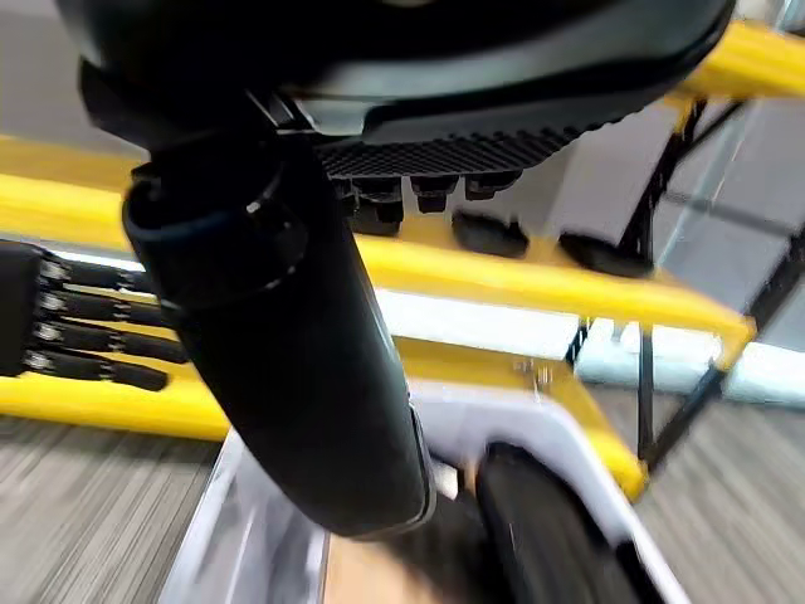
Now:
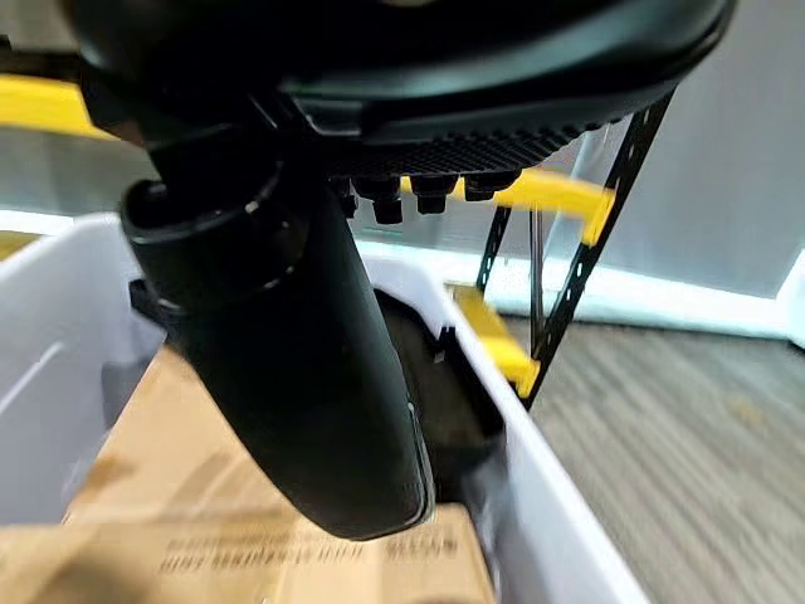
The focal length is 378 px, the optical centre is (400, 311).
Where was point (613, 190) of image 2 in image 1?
[753, 319]
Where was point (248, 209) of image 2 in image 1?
on the gripper
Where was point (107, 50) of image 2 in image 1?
on the gripper
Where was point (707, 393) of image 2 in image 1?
out of view
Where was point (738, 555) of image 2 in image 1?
out of view
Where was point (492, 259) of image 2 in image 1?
[586, 336]
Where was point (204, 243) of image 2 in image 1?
on the gripper
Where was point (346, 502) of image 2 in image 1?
on the gripper
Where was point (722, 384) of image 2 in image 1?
out of view
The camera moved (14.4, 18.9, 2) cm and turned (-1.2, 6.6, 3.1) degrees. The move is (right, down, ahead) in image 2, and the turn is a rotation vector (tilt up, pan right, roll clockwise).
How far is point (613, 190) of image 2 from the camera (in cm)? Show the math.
In image 1: (753, 319)
Lens distortion: small
Corrected for the turn = (753, 319) rotated by (1.2, -6.6, -3.1) degrees = (679, 294)
Disparity in y = 294 - 190 = 104 px
Pixels from centre = 294 - 311 = -17 px
Depth = (focal length * move down - pixels from centre * move ahead) / disparity = (378 * 18.9 - (-17) * 2) / 104 = (7144.2 - (-34)) / 104 = 7178.2 / 104 = 69.0 cm
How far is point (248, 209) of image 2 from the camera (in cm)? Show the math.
In image 1: it moves with the camera, so can't triangulate
Depth by eye ≈ 5.0 cm
